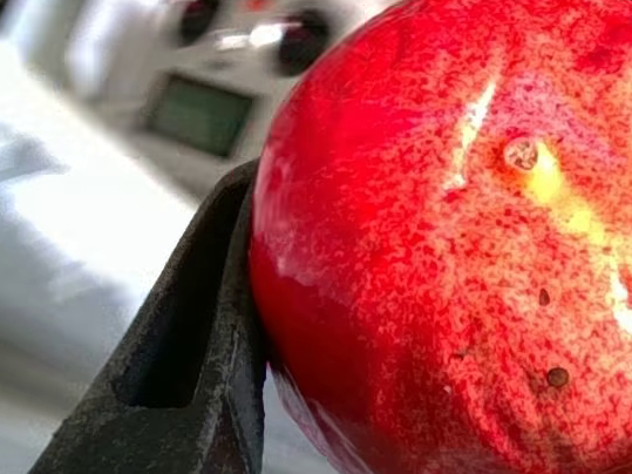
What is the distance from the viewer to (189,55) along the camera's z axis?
53.4 cm

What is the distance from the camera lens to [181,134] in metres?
0.51

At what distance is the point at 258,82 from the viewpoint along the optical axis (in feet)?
1.62

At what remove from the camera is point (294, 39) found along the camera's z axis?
1.620 feet

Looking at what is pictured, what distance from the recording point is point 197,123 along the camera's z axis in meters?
0.51

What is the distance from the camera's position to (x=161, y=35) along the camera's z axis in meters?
0.56

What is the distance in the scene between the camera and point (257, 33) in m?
0.51

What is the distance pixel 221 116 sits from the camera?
498mm
